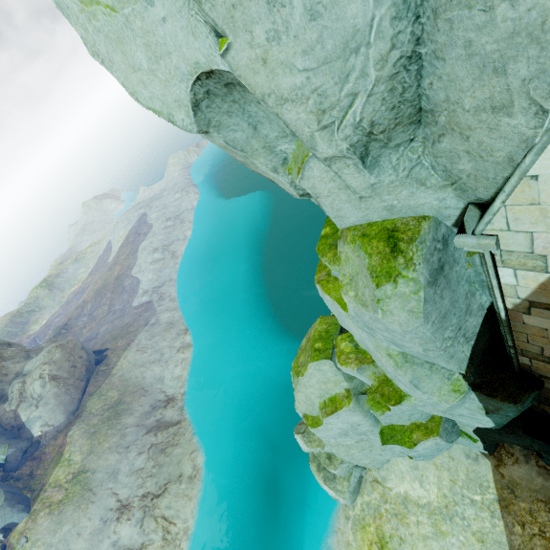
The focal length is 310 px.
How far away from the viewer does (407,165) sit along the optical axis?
150 inches

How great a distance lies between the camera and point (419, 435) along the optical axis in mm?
10908

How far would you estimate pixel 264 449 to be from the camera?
24.2m

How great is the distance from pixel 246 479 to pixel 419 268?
2418cm

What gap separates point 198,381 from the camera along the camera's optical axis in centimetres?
2880

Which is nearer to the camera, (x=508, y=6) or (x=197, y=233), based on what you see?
(x=508, y=6)

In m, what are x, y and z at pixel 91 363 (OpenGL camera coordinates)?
(-17.71, -8.55, -30.41)

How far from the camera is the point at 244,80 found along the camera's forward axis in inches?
118

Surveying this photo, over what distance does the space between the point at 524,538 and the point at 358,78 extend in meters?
15.5

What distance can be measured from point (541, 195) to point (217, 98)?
3.67m

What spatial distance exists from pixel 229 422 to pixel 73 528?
11391mm

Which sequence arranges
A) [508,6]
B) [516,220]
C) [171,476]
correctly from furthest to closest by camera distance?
[171,476], [516,220], [508,6]

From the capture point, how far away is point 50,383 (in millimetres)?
26902

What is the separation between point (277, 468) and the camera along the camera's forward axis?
23.2m

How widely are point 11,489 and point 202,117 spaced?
30502 millimetres

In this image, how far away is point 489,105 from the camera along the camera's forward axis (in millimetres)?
2371

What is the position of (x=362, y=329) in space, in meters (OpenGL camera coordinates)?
(1.97, -1.22, -6.89)

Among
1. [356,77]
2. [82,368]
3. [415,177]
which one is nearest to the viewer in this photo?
[356,77]

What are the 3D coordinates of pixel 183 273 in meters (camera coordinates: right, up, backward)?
(-12.43, 0.33, -42.04)

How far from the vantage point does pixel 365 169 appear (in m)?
3.76

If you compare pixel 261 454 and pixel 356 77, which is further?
pixel 261 454

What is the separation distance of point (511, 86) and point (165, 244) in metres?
47.4

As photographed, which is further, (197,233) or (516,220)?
(197,233)
